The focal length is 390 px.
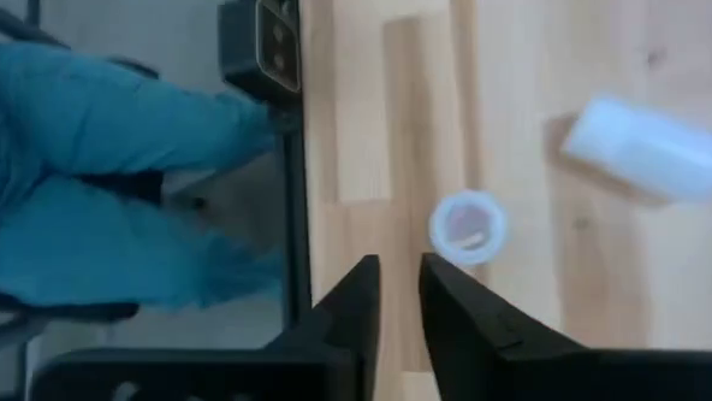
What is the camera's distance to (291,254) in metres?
0.258

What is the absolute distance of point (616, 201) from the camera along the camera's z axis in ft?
0.658

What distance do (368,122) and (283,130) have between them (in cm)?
5.9

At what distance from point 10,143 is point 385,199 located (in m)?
0.618

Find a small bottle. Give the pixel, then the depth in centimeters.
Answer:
(467, 226), 16.5 centimeters

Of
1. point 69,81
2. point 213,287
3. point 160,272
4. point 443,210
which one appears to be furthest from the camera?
point 213,287

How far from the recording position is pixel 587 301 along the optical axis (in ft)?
0.659

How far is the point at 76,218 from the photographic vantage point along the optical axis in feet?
2.013

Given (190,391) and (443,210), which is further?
(443,210)

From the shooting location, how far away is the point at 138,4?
1246 millimetres

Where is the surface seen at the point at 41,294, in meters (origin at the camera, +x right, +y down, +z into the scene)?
(-0.481, 0.143, 0.598)

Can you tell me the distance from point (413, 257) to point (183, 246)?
0.619 metres

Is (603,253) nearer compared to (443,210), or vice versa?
(443,210)

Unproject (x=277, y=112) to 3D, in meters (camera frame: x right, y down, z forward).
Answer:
(-0.053, -0.059, 0.263)

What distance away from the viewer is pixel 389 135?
243 millimetres

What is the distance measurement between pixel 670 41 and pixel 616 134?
0.069 meters

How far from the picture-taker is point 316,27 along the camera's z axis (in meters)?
0.264

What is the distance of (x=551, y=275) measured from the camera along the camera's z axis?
0.681 ft
